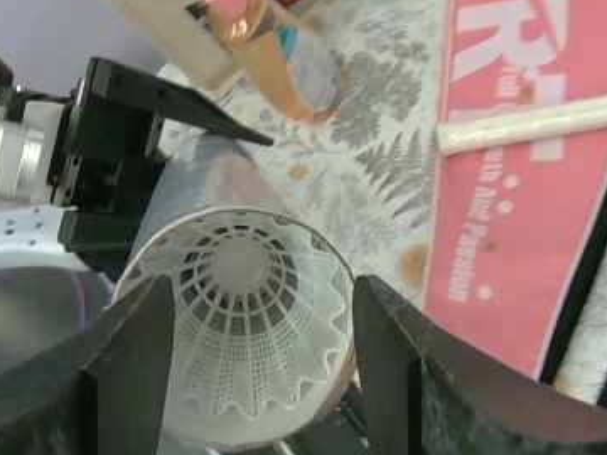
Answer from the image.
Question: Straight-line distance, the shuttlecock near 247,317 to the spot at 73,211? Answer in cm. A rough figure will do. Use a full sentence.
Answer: The shuttlecock near 247,317 and the spot at 73,211 sit about 23cm from each other.

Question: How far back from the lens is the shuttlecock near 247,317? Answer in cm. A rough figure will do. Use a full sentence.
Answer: Measured from the camera, the shuttlecock near 247,317 is 20cm away.

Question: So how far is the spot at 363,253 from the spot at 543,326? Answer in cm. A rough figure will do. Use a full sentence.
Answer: A straight line from the spot at 363,253 to the spot at 543,326 would be 18cm long.

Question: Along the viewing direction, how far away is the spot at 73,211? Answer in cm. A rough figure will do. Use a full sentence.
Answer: The photo places the spot at 73,211 at a depth of 39cm.

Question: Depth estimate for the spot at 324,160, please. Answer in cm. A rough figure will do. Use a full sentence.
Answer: The z-distance from the camera to the spot at 324,160 is 69cm.

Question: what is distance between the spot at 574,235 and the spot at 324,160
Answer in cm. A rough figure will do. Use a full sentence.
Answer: The direct distance between the spot at 574,235 and the spot at 324,160 works out to 26cm.

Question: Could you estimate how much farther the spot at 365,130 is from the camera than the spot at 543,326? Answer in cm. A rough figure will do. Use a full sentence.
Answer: From the camera, the spot at 365,130 is more distant than the spot at 543,326 by 16cm.

